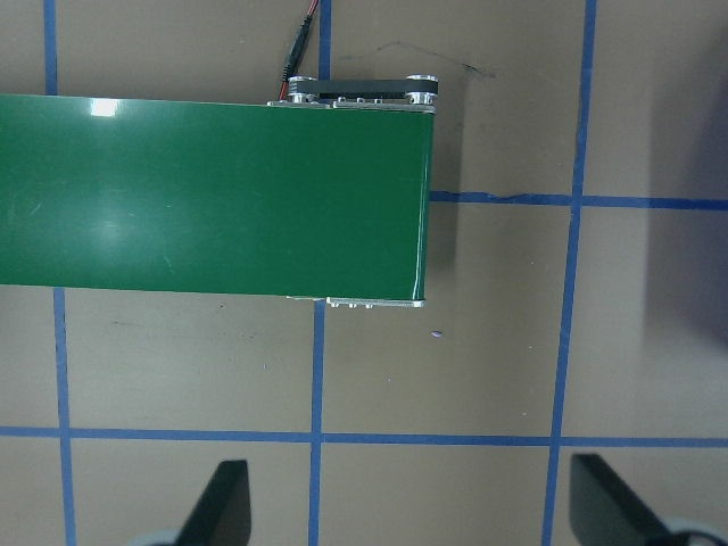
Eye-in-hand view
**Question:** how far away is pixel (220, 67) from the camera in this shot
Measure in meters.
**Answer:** 0.465 metres.

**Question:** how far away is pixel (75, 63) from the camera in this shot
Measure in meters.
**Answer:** 0.462 metres.

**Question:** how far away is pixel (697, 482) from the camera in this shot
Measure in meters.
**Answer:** 0.533 metres.

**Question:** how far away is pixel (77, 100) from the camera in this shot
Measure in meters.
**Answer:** 0.400 metres.

